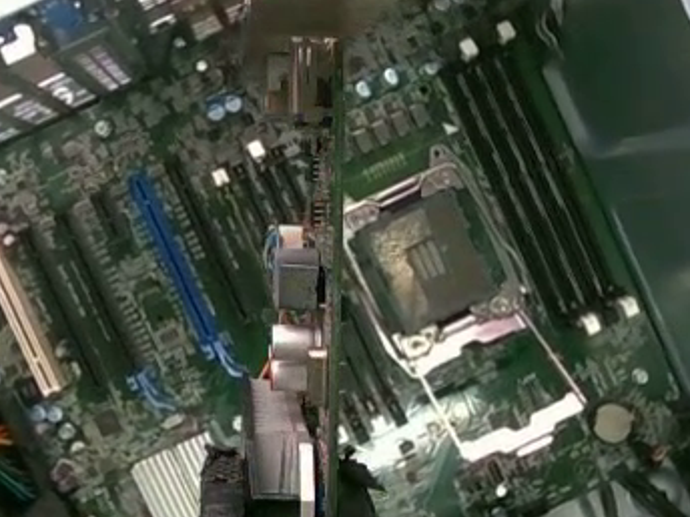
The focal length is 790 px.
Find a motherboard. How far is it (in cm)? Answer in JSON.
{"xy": [101, 249], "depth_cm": 40.1}
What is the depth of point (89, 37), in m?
0.291
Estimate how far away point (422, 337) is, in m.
0.394
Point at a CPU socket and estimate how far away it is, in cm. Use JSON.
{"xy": [432, 263], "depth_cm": 39.7}
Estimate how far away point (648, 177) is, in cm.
34.0
